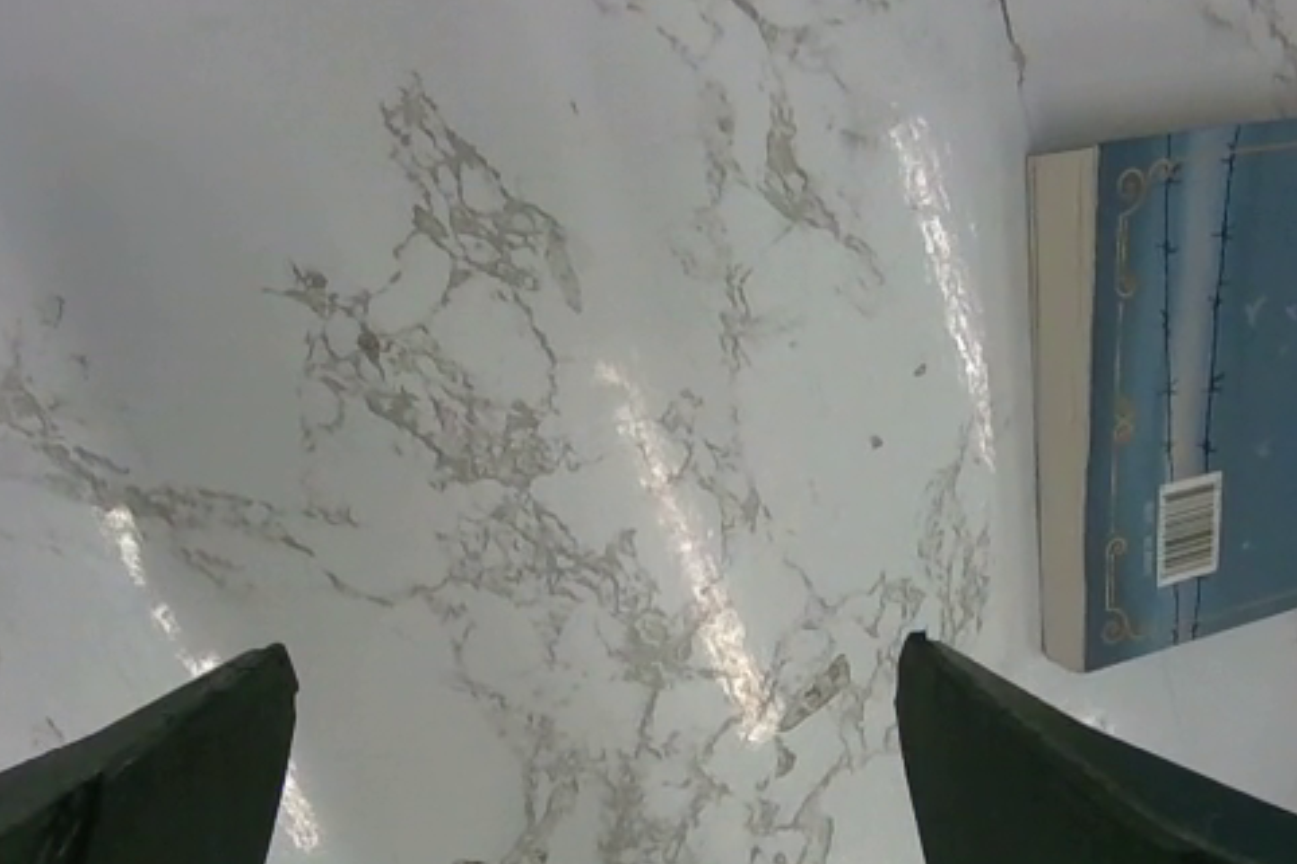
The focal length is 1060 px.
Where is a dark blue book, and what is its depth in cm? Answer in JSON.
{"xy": [1241, 278], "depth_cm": 28.4}
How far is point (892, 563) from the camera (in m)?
0.294
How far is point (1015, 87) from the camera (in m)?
0.274
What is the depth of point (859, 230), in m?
0.269
